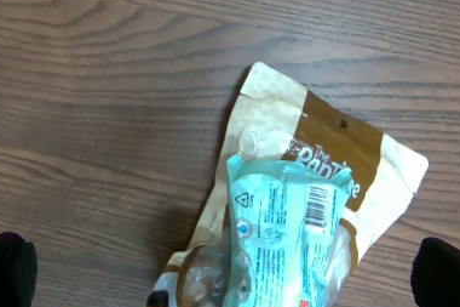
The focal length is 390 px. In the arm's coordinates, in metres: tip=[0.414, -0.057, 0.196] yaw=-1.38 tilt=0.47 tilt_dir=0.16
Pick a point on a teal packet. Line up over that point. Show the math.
Teal packet: at (286, 202)
Where the gripper would land: (210, 166)
Error right in the picture ≈ 0.046 m
Error up in the picture ≈ -0.016 m
Picture right, in the arm's axes = (cos(yaw), sin(yaw)) = (cos(-1.38), sin(-1.38)) = (0.190, -0.982)
Picture up, in the arm's axes = (-sin(yaw), cos(yaw)) = (0.982, 0.190)
Move = error right × picture right + error up × picture up = 0.046 × (0.190, -0.982) + (-0.016) × (0.982, 0.190) = (-0.007, -0.048) m
New position = tip + move = (0.414, -0.057) + (-0.007, -0.048) = (0.407, -0.105) m
Distance to move = √((-0.007)² + (-0.048)²) = 0.049 m
Already lined up (within 0.02 m)? 0.049 ≥ 0.02, so no
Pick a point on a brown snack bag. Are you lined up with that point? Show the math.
Brown snack bag: at (286, 126)
Where the gripper would land: (210, 166)
Error right in the picture ≈ 0.050 m
Error up in the picture ≈ 0.030 m
Picture right, in the arm's axes = (cos(yaw), sin(yaw)) = (cos(-1.38), sin(-1.38)) = (0.190, -0.982)
Picture up, in the arm's axes = (-sin(yaw), cos(yaw)) = (0.982, 0.190)
Move = error right × picture right + error up × picture up = 0.050 × (0.190, -0.982) + 0.030 × (0.982, 0.190) = (0.039, -0.043) m
New position = tip + move = (0.414, -0.057) + (0.039, -0.043) = (0.453, -0.100) m
Distance to move = √(0.039² + (-0.043)²) = 0.058 m
Lined up (within 0.02 m)? 0.058 ≥ 0.02, so no
